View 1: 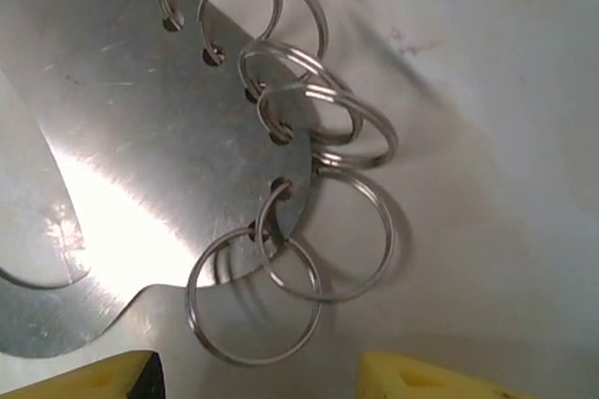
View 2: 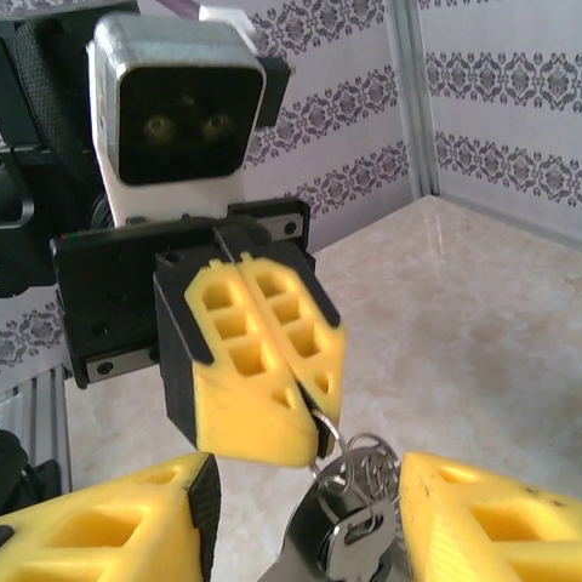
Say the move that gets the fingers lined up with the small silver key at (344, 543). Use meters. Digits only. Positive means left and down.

-0.010, 0.043

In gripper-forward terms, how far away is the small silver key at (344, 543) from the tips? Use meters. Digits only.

0.017

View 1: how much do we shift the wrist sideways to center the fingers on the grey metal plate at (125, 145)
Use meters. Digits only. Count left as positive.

0.025

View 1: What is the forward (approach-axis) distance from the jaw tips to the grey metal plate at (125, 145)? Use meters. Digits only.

0.029

